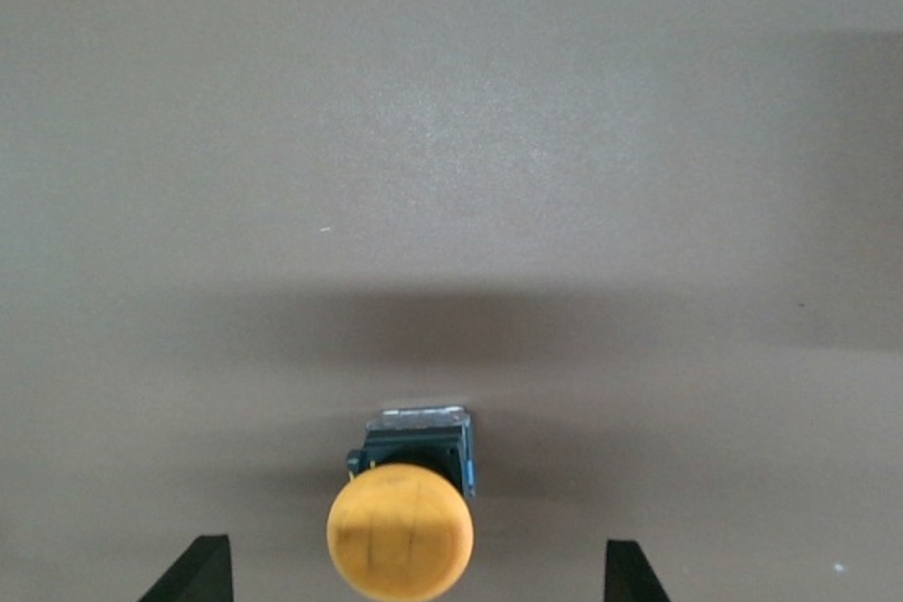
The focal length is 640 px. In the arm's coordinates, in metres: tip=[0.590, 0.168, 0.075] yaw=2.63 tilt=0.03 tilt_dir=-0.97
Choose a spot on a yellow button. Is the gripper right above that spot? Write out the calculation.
Yellow button: pixel (398, 523)
Going straight down, the gripper lands at: (424, 556)
Error right in the image ≈ -0.006 m
Error up in the image ≈ 0.009 m
Image right, in the arm's axes = (cos(yaw), sin(yaw)) = (cos(2.63), sin(2.63)) = (-0.872, 0.490)
Image up, in the arm's axes = (-sin(yaw), cos(yaw)) = (-0.490, -0.872)
Move = error right * image right + error up * image up = -0.006 * (-0.872, 0.490) + 0.009 * (-0.490, -0.872) = (0.001, -0.011) m
New position = tip + move = (0.590, 0.168) + (0.001, -0.011) = (0.591, 0.157) m
Length of the move = sqrt(0.001^2 + (-0.011)^2) = 0.011 m
Lined up (within 0.02 m)? 0.011 < 0.02, so yes
